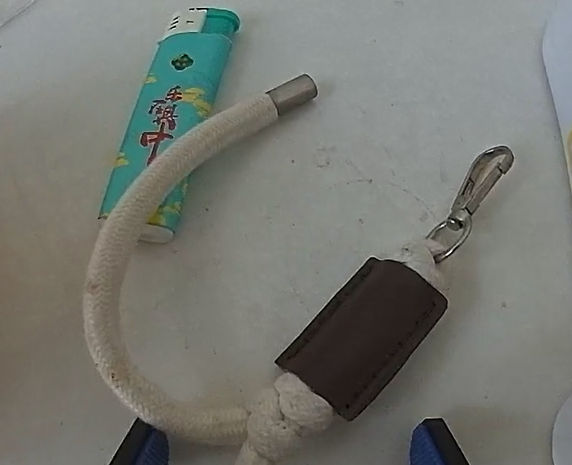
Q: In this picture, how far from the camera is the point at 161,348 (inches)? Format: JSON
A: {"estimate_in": 4.8}
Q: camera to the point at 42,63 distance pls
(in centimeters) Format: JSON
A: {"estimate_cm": 15.5}
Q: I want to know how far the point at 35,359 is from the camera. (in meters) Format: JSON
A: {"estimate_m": 0.121}
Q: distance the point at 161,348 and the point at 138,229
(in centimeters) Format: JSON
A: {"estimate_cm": 3.1}
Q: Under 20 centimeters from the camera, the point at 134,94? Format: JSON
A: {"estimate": true}
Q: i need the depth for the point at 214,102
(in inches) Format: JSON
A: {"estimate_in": 5.8}
